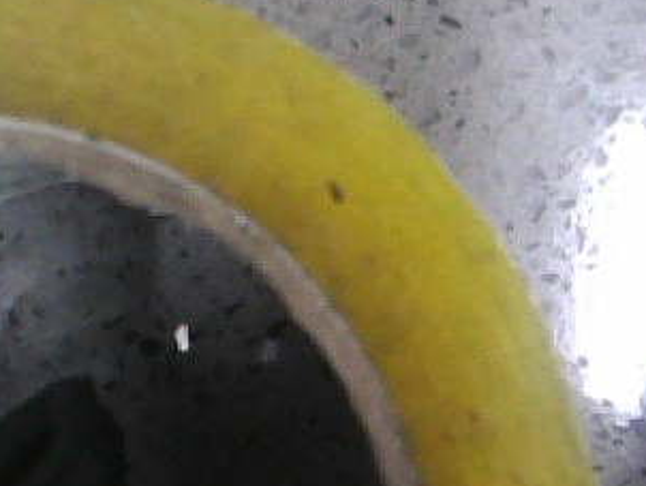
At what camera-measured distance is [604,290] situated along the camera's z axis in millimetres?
133

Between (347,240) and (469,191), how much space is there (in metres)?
0.050

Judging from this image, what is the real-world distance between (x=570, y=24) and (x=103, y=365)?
75mm

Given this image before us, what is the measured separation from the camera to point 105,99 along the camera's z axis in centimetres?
9.2

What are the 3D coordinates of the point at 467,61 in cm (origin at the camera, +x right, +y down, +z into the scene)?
(1.9, -2.4, 13.5)

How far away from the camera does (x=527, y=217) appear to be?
0.134 meters

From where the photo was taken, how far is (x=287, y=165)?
0.090m

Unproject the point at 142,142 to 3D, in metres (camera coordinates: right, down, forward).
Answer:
(-0.015, -0.009, 0.092)

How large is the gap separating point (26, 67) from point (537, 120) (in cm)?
6.7

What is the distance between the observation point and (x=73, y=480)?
0.338 feet

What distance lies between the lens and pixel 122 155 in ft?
0.303

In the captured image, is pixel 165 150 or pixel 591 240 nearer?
pixel 165 150

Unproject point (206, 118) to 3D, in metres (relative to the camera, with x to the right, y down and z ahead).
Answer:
(-0.010, -0.011, 0.091)

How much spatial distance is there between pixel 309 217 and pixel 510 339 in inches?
0.79

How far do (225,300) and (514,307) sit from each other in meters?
0.059

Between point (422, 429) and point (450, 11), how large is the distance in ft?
0.219

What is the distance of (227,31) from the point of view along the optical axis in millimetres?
91

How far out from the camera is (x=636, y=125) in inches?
5.21

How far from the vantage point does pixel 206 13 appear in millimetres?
92

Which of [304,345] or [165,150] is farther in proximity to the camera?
[304,345]

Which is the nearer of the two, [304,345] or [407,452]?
[407,452]
